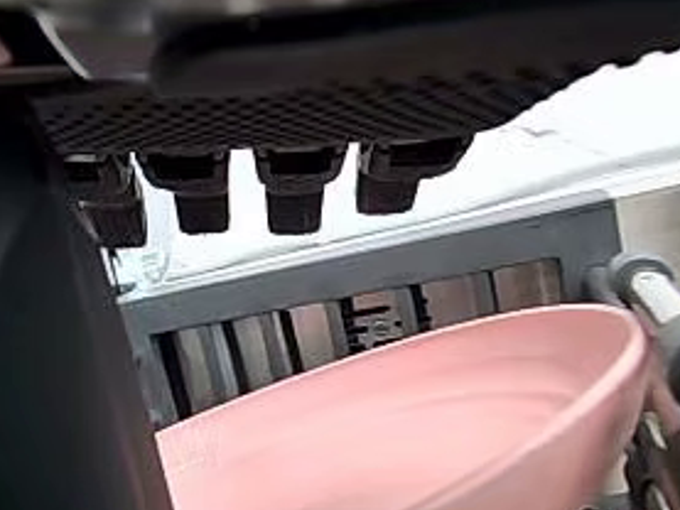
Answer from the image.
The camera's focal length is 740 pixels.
Query: how far away is the surface at <23, 432> from the camera in this shot
I need it in inches. Just the number.
Result: 2.1
Query: closer to camera: the surface at <288, 503> or the surface at <411, 94>?
Result: surface at <411, 94>
Query: Of the two, the surface at <656, 476> and the surface at <285, 373>, which is closest to the camera?
Result: surface at <656, 476>
Query: Which of the surface at <664, 400> and the surface at <268, 459> is at the front, depth-wise?
Result: surface at <664, 400>
Query: How far would I have to move to get from the surface at <268, 459> to the surface at <411, 94> in a straight line, in inches? Just the number.
Result: 7.8
Query: how far is it the surface at <285, 373> to the surface at <288, 503>
I need it in inches. Just the number.
Result: 4.0
